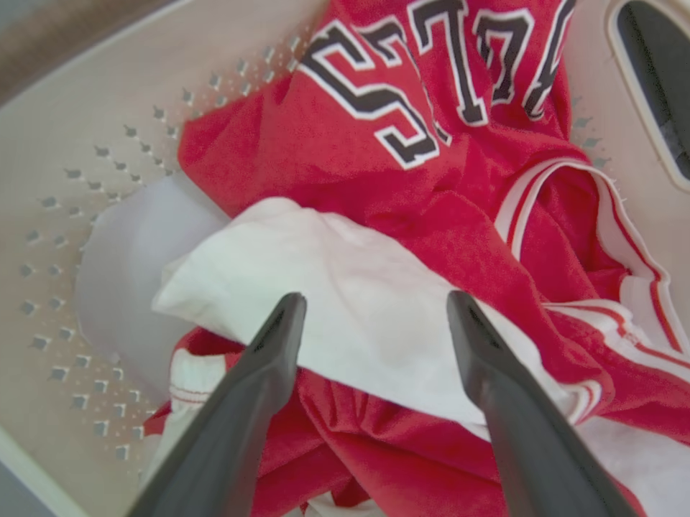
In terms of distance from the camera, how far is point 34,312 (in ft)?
0.501

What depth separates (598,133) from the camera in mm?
174

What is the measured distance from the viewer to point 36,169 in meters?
0.131

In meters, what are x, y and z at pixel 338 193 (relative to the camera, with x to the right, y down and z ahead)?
(-0.002, -0.029, 0.157)

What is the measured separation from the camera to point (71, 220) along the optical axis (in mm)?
161

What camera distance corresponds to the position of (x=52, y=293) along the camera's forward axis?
0.162 metres

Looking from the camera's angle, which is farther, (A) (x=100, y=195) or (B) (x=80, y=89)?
(A) (x=100, y=195)

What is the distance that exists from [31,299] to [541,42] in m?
0.246

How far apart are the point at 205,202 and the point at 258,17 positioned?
88 mm

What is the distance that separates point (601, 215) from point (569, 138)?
46 millimetres

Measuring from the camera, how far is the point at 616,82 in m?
0.155

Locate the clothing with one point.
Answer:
(411, 215)

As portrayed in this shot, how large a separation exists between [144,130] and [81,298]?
86 millimetres

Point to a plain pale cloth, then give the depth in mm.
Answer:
(123, 265), 177 mm

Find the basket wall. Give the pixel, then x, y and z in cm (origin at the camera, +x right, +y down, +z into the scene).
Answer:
[17, 215], at (-12.3, -1.6, 13.6)

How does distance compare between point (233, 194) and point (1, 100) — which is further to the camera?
point (233, 194)

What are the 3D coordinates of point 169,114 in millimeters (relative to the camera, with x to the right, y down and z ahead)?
(-76, -63, 160)

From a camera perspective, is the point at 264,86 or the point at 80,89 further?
the point at 264,86

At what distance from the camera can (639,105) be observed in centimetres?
15.2

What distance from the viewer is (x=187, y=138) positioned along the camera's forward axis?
17.3cm
